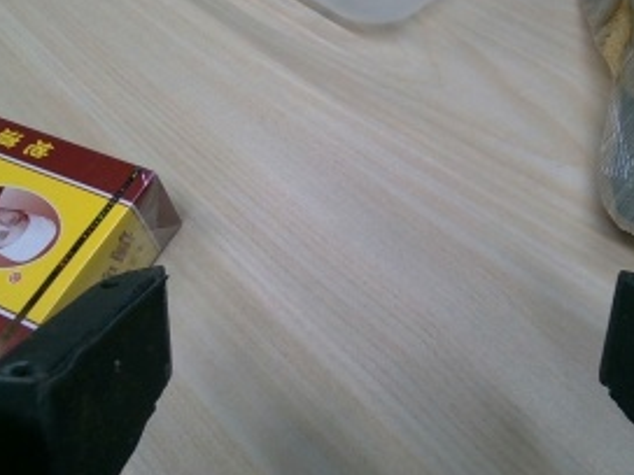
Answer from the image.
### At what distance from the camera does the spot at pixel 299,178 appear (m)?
~0.160 m

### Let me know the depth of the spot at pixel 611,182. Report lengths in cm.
~14.8 cm

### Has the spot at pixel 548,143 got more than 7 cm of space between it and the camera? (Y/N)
Y

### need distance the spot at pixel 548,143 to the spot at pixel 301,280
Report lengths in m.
~0.092 m

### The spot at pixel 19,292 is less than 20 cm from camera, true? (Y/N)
Y

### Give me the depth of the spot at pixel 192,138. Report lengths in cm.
~17.1 cm

